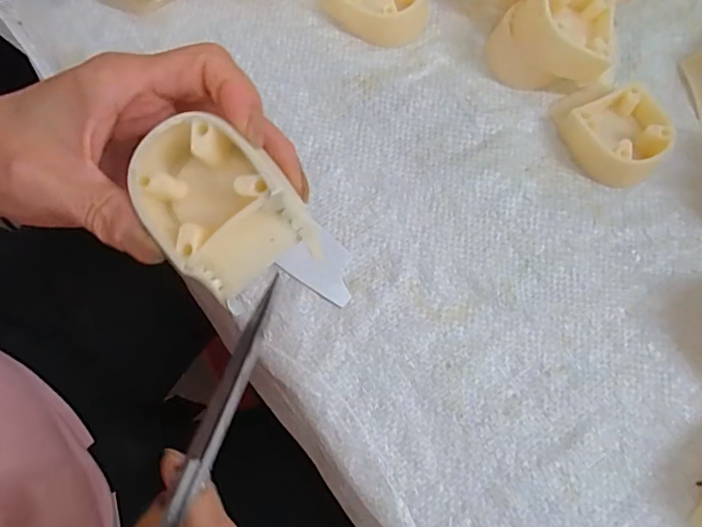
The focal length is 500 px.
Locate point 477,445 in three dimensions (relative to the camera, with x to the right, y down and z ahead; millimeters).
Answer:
(64, 92, 251)

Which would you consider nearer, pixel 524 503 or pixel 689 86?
pixel 524 503

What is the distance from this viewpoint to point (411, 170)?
0.28m

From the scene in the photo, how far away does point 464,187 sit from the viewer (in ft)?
0.93

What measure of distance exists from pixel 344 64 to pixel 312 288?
0.448ft

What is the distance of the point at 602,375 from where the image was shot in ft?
0.86

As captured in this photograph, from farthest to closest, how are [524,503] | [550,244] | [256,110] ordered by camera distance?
[550,244], [524,503], [256,110]

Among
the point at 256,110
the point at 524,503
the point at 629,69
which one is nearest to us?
the point at 256,110

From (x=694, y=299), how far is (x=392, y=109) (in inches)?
7.82

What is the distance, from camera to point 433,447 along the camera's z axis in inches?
9.88

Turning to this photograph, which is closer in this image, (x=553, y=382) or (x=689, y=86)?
(x=553, y=382)

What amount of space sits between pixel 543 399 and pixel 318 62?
0.749 ft

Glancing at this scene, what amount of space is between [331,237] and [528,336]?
0.12 meters

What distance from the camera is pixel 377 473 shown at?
0.805 feet

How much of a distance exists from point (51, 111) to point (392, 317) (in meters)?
0.18

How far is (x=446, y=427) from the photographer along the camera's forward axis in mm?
253

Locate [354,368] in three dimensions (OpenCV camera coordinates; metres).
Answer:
(0.002, 0.054, 0.258)

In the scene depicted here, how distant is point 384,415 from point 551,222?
0.14m

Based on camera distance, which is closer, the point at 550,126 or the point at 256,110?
the point at 256,110

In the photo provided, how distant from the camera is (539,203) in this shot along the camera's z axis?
282 mm

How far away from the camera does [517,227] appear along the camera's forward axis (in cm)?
27.8

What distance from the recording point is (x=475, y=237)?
0.28 metres

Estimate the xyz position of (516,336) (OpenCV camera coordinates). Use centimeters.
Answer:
(8.8, 3.9, 26.5)
